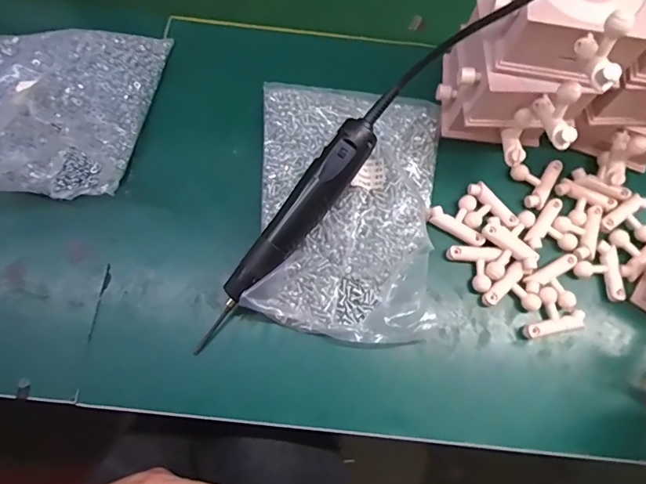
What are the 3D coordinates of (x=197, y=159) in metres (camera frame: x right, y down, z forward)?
(-0.136, -0.089, 0.495)

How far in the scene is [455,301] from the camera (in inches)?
18.26

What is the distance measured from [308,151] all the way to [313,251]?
0.107 metres

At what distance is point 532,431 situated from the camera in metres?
0.449

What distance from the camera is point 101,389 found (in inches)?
16.61

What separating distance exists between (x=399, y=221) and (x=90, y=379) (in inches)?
12.96

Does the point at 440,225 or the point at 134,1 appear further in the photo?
the point at 134,1

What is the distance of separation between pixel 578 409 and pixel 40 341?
1.728 feet

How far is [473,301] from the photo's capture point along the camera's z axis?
46.6cm

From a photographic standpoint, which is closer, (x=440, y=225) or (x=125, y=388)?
(x=125, y=388)

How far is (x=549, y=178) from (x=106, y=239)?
46.7 cm

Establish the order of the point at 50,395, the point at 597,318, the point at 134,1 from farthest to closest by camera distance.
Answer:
the point at 134,1 → the point at 597,318 → the point at 50,395

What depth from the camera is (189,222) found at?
0.471 m

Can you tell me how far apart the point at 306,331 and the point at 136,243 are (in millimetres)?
194

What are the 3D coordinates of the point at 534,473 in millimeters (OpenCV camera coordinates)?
(474, 519, 1029)

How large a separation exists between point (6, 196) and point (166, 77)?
204mm

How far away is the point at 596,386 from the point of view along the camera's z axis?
1.494 ft

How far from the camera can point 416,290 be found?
426 mm

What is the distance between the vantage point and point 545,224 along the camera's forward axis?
475mm

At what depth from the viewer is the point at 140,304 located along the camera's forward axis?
1.478 ft

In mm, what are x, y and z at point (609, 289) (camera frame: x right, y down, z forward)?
(289, 48, 463)

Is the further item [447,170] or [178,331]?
[447,170]

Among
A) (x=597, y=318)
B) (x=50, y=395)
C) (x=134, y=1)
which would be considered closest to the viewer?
(x=50, y=395)
